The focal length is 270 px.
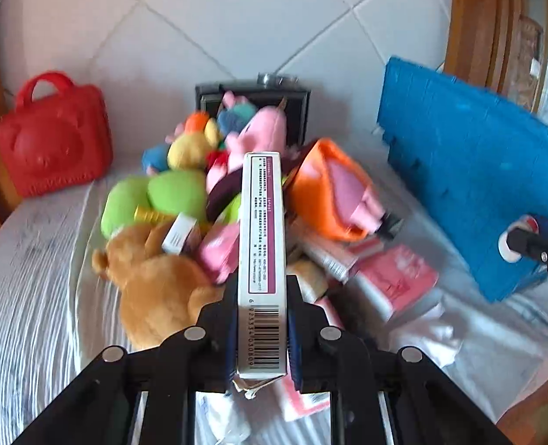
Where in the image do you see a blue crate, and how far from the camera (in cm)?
[479,181], 33.3 cm

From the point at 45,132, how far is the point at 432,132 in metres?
0.807

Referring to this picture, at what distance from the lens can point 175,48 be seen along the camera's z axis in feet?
1.779

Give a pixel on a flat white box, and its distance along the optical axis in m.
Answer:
[263,224], 0.105 m

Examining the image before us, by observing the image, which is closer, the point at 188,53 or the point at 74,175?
the point at 74,175

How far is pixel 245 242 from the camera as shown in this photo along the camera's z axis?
10.1cm

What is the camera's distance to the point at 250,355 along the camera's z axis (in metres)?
0.084

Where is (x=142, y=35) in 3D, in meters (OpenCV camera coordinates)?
(-0.321, -0.463, 0.488)

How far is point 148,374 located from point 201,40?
0.721 metres

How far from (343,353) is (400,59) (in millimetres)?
686

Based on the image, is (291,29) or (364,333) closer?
(364,333)

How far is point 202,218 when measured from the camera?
1.239 ft

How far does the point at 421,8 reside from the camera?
62.3 cm

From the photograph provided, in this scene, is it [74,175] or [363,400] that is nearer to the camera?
[363,400]

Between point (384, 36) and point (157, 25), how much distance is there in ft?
2.287

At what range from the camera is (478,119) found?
0.313 meters

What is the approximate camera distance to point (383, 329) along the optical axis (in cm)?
32.7

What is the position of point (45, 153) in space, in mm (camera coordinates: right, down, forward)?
(-504, -149, 420)

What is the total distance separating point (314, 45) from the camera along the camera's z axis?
65.0cm

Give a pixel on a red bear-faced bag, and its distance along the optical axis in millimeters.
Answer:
(55, 137), 419 millimeters

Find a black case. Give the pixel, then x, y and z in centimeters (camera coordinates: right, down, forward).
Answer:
(296, 102), at (5.7, -29.3, 61.1)
